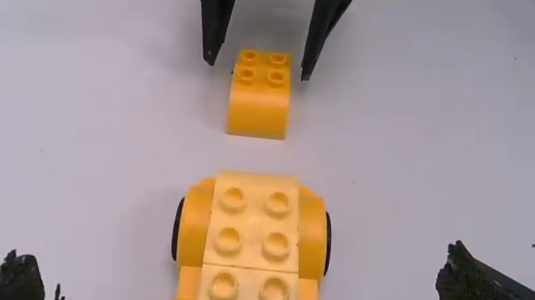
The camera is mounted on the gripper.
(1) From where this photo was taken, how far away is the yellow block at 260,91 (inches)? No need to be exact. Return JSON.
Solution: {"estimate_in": 8}
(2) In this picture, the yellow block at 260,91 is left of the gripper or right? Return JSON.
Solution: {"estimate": "right"}
